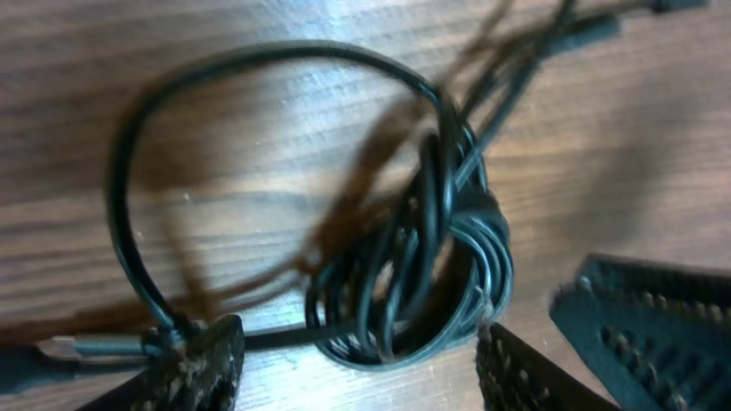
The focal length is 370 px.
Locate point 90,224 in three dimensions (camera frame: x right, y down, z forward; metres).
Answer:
(-0.087, 0.006, 0.115)

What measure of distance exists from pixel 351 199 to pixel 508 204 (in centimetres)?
7.3

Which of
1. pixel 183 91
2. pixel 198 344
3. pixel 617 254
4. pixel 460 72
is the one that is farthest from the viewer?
pixel 617 254

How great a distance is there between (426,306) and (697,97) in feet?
0.55

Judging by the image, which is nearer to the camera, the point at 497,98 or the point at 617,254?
the point at 497,98

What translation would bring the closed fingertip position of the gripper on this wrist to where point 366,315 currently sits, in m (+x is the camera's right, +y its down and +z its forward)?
(0.001, 0.007, 0.043)

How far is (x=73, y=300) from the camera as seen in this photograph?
121 millimetres

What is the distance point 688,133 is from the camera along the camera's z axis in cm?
18.5

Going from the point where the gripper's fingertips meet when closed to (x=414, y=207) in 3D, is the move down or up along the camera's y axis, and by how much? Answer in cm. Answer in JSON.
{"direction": "up", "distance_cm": 3.3}

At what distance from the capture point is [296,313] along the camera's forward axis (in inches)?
5.87

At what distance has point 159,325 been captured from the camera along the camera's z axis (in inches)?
5.23

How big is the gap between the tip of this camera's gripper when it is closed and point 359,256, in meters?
0.05

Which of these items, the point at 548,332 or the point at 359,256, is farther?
the point at 548,332

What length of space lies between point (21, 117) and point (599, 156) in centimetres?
21.5

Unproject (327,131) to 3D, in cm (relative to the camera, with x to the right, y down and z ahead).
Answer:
(-1.4, -2.6, 12.9)

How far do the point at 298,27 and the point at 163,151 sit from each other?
0.187 feet

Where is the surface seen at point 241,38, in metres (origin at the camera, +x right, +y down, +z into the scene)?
(-0.038, -0.051, 0.111)

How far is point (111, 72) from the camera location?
10.4cm

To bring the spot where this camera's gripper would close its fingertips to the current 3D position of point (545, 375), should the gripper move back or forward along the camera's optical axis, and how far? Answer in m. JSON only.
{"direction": "back", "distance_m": 0.030}

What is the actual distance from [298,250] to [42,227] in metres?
0.08

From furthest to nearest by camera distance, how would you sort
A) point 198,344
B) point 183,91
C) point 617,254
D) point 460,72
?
point 617,254 > point 460,72 > point 183,91 > point 198,344

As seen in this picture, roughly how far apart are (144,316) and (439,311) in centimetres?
11.5

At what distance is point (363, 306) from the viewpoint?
0.446 ft

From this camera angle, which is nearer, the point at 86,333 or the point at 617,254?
the point at 86,333

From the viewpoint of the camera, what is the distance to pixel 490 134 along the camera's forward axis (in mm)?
144

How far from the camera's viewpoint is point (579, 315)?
125 millimetres

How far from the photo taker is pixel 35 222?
0.11 metres
